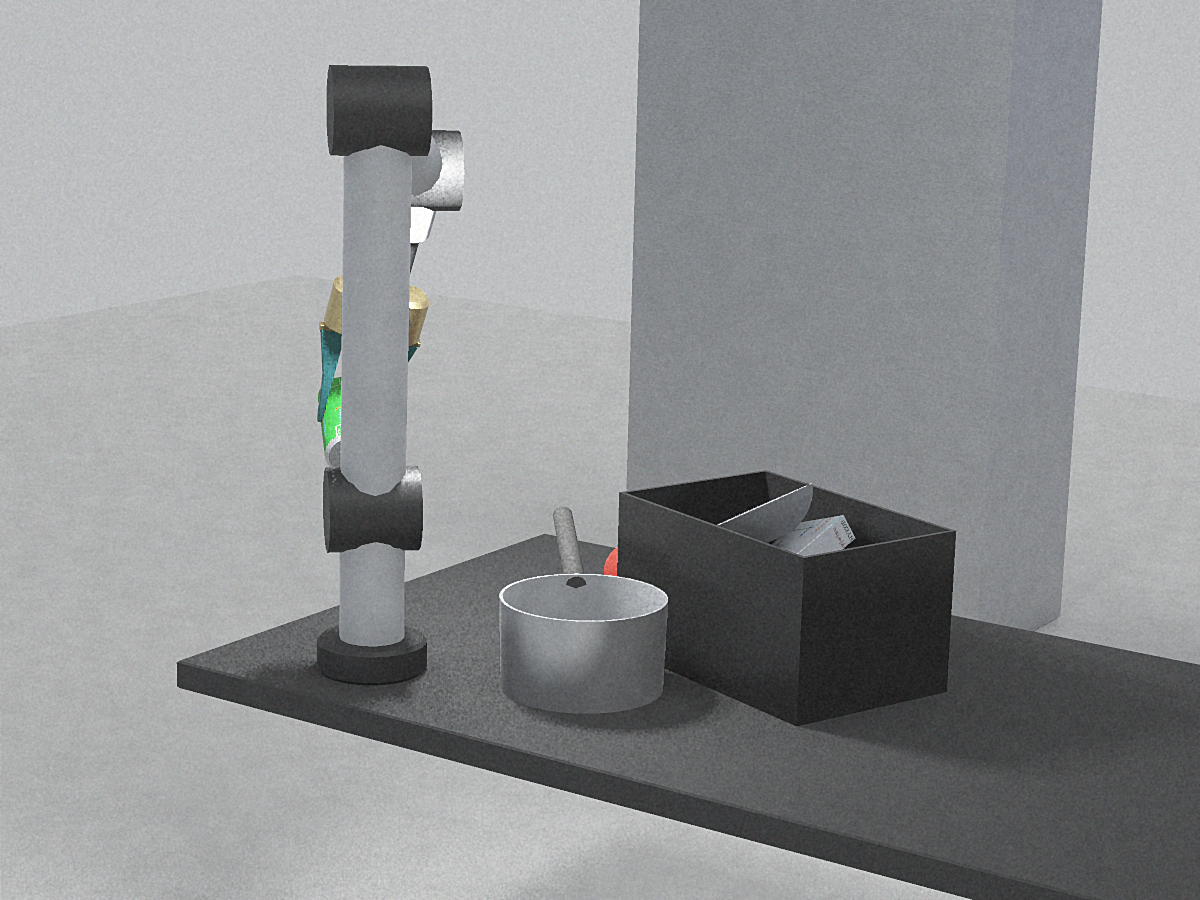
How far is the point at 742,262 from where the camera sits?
15.577 feet

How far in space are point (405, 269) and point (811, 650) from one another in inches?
21.32

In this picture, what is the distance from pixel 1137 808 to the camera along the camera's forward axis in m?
2.217

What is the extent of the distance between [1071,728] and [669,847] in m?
1.374

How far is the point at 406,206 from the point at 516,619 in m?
0.418

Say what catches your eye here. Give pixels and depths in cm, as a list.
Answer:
- pot [581, 649]: 241.6 cm

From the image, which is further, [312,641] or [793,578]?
[312,641]

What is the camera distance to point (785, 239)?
4.686 metres

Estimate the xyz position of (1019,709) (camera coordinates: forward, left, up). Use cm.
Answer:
(247.7, -41.9, -25.9)

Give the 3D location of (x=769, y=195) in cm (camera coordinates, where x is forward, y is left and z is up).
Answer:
(468.9, -32.1, 48.2)

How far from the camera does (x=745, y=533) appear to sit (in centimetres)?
251.2

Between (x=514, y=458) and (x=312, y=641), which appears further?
(x=514, y=458)

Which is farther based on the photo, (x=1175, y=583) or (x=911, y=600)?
(x=1175, y=583)

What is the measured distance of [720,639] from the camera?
2494mm

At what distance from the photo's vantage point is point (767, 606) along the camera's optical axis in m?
2.426

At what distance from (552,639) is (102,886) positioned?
1354mm

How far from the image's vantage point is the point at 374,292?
240.5cm

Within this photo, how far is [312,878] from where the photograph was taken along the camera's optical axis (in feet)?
11.693
